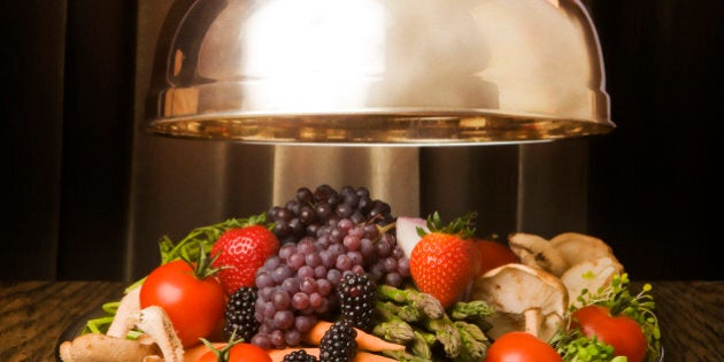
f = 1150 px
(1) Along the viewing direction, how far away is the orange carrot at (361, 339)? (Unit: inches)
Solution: 25.7
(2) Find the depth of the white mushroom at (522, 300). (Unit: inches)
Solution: 27.4
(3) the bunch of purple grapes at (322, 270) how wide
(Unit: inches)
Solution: 2.7
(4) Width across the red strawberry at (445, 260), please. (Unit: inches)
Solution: 1.6
